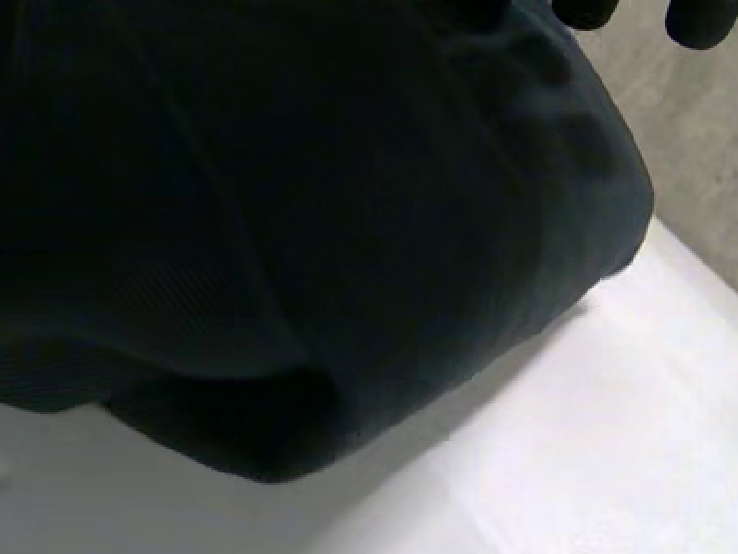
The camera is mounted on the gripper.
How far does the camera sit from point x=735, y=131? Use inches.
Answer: That's 23.8 inches.
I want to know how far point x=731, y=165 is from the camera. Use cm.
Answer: I'd say 60.8 centimetres.
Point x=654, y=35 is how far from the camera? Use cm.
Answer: It's about 63.2 centimetres away.
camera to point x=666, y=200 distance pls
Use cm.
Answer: Close to 63.5 centimetres.
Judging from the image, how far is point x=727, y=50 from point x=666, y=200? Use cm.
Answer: About 12.5 centimetres.
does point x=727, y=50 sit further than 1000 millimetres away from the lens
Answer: No
